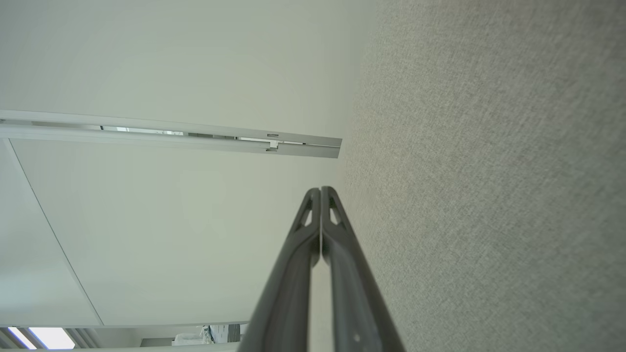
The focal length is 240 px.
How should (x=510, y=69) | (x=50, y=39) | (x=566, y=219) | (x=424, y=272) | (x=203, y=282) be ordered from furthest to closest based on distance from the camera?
(x=203, y=282), (x=50, y=39), (x=424, y=272), (x=510, y=69), (x=566, y=219)

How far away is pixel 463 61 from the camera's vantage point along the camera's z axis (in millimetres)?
169

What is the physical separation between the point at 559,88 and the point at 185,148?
820mm

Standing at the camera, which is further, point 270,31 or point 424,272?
point 270,31

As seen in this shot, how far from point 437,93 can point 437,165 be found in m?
0.060

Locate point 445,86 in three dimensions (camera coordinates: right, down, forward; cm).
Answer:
(10.4, -6.9, 18.6)

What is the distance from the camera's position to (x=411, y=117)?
0.226 m

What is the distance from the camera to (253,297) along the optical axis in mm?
1139

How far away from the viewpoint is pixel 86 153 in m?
0.720

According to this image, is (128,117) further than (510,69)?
Yes

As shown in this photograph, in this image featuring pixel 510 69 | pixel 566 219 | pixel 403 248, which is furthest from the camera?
pixel 403 248

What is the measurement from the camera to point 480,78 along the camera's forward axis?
0.154 metres

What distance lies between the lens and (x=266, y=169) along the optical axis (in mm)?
813

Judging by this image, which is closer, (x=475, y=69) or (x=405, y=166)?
(x=475, y=69)

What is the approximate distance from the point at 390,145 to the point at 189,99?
2.067 feet

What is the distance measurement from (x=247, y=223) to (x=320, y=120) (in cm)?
48.0

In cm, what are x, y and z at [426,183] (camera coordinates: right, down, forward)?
(9.3, 0.7, 19.7)

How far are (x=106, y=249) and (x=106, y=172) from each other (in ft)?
1.184

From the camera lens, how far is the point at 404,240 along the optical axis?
0.718 ft

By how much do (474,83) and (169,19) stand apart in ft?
2.310

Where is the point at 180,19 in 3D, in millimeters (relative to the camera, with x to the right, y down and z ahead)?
(-327, -385, 582)

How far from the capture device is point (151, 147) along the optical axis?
0.734 metres

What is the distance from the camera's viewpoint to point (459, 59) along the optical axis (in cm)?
17.3
